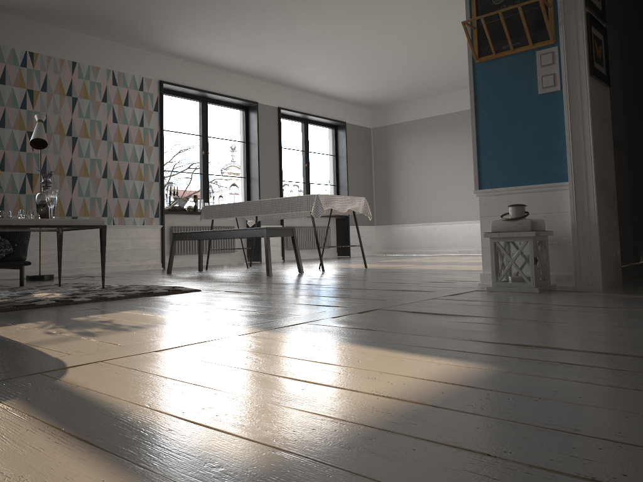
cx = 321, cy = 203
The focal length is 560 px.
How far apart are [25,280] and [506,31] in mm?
5183

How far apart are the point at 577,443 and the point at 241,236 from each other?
15.7 ft

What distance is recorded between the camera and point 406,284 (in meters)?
3.71

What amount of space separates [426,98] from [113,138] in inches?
235

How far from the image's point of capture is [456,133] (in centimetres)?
1023

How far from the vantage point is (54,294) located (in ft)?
11.3

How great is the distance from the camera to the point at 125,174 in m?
7.29

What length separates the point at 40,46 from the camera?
6580mm

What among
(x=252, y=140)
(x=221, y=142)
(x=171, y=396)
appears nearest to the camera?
(x=171, y=396)

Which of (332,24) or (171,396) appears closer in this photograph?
(171,396)

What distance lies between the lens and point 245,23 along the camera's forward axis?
22.3 ft

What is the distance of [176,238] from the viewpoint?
20.2 ft

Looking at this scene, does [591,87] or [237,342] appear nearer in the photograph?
[237,342]

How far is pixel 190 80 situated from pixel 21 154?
8.82 feet

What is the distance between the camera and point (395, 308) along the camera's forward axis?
7.98ft

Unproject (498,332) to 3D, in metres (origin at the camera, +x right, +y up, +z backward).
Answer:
(0.55, -0.40, -1.73)

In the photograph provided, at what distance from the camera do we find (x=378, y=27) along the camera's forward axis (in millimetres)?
7050

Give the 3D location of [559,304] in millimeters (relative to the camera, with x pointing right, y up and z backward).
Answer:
(1026, -436, -2398)

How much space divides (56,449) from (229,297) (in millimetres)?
2324

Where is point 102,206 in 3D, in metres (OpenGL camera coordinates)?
(-2.77, -0.04, -7.02)

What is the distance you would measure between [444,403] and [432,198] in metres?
9.71

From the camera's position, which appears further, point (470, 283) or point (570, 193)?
point (470, 283)

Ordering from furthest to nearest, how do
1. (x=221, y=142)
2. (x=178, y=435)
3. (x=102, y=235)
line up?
(x=221, y=142) → (x=102, y=235) → (x=178, y=435)
